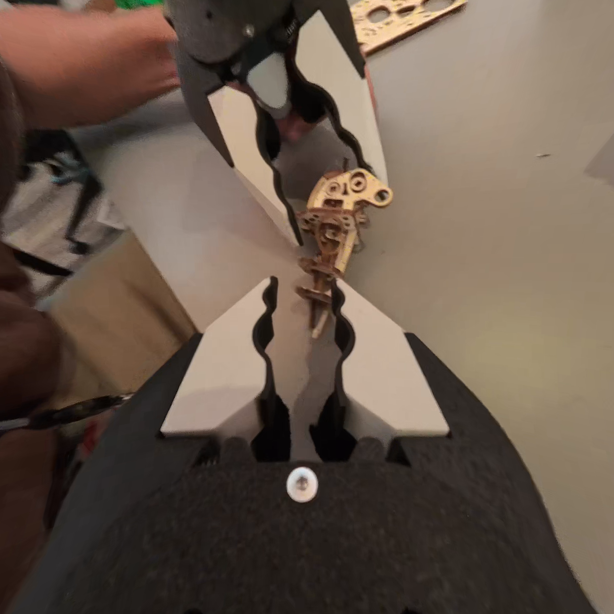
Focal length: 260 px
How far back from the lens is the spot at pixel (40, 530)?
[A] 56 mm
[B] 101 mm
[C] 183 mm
[C]

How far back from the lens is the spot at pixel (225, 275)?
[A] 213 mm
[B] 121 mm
[A]

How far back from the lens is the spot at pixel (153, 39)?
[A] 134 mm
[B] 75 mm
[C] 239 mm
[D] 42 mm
[C]

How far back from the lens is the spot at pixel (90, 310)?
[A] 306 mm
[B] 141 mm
[A]

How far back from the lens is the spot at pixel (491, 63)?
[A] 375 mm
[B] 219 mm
[B]

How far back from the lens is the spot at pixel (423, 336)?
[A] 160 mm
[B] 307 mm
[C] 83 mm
[A]

